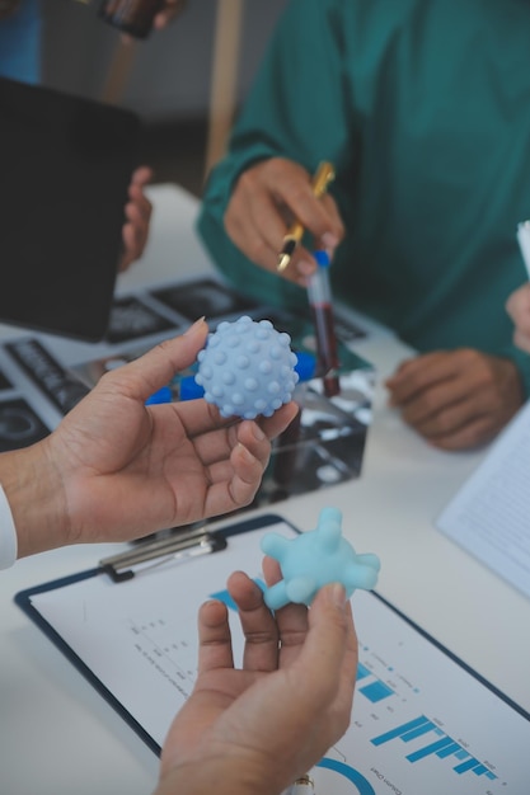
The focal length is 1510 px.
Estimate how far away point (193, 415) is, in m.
1.05
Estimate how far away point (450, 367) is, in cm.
134.6
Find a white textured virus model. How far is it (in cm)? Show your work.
Location: (247, 368)
Edges: (226, 321), (268, 415)
Size in pixels = √((268 - 226)² + (415 - 321)²) = 103 px
Physical size ≈ 6.5 cm
Distance = focal length · physical size / size in pixels = 1510 · 6.5 / 103 = 95.3 cm
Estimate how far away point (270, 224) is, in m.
1.32
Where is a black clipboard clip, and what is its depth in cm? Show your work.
Location: (163, 553)
Edges: (101, 569), (223, 535)
Size in pixels = √((223 - 101)² + (569 - 535)²) = 127 px
Physical size ≈ 9.5 cm
Distance = focal length · physical size / size in pixels = 1510 · 9.5 / 127 = 113.0 cm
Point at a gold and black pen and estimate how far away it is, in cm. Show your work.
Location: (298, 227)
Edges: (277, 269), (329, 163)
Size in pixels = √((329 - 277)² + (269 - 163)²) = 118 px
Physical size ≈ 10.3 cm
Distance = focal length · physical size / size in pixels = 1510 · 10.3 / 118 = 131.8 cm
